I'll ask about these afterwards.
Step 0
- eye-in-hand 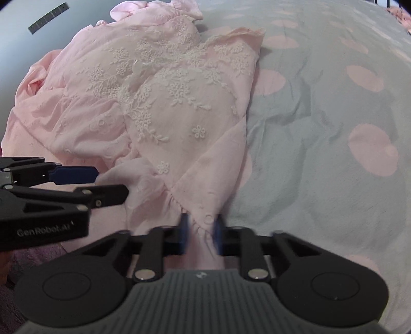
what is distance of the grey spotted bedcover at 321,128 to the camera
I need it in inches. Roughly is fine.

roughly 7 inches

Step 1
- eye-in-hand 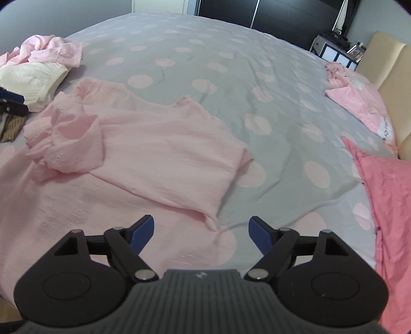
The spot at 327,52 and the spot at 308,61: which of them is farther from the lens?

the spot at 327,52

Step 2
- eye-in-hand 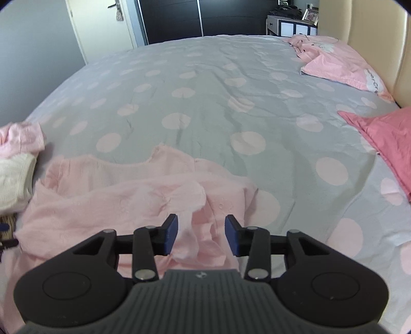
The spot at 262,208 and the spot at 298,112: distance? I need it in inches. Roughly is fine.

roughly 12 inches

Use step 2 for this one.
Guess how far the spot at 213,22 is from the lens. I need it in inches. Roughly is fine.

roughly 67 inches

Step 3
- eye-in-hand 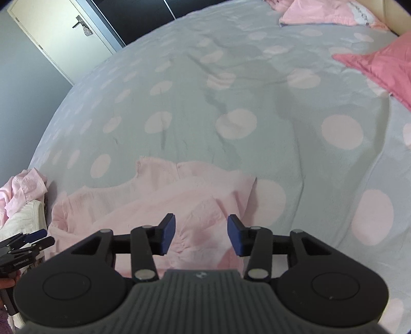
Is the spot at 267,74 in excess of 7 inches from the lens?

yes

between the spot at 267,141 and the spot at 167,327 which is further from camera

the spot at 267,141

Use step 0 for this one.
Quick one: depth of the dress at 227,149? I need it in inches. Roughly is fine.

roughly 7 inches

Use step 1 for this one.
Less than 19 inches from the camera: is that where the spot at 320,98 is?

no

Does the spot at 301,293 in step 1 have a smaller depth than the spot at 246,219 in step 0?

yes

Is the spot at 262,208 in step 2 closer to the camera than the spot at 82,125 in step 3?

yes

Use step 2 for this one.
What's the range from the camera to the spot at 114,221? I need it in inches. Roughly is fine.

roughly 9 inches

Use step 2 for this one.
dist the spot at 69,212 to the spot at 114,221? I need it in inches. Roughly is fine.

roughly 3 inches

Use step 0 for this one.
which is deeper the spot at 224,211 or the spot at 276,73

the spot at 276,73

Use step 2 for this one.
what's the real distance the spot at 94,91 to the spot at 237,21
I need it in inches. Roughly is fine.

roughly 74 inches

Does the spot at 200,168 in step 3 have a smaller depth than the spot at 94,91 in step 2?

yes

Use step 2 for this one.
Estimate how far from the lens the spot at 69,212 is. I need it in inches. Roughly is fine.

roughly 9 inches

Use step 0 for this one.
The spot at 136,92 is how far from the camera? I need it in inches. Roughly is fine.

roughly 8 inches

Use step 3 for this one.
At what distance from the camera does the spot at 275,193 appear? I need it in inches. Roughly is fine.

roughly 9 inches

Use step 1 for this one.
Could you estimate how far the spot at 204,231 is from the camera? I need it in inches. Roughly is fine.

roughly 11 inches

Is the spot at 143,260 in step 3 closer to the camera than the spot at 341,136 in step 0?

yes

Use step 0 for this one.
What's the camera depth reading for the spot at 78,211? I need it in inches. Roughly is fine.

roughly 4 inches

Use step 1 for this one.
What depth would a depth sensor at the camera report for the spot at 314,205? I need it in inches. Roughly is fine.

roughly 13 inches

